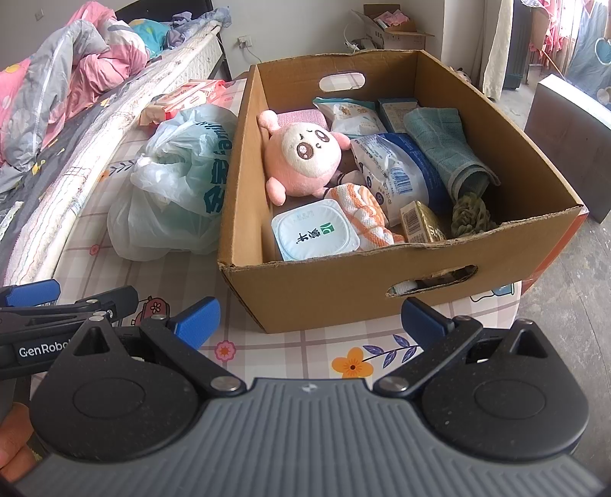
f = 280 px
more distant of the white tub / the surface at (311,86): The surface at (311,86).
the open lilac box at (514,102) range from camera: Not in the image.
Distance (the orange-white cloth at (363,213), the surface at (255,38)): 1925 mm.
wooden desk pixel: Not in this picture.
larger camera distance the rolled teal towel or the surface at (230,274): The rolled teal towel.
